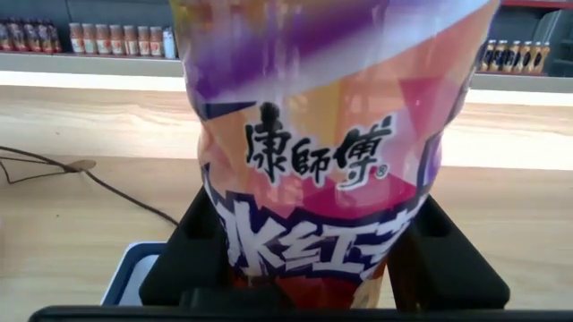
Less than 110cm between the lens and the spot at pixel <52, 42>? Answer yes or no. no
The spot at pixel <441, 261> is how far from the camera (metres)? I'd estimate 0.073m.
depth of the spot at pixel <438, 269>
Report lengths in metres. That's 0.071m.
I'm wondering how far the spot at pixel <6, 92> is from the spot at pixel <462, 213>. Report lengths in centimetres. Roughly 67.7cm.
